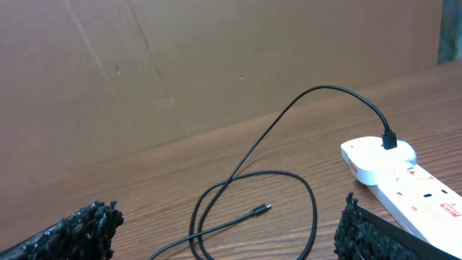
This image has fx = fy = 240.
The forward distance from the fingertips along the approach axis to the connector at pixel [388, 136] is 17.6 centimeters.
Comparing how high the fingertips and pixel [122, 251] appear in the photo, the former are higher.
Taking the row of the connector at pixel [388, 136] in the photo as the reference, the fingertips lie below it.
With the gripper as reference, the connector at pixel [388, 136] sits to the right.
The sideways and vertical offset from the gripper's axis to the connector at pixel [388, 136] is 18.9 centimeters to the right and 5.2 centimeters down.
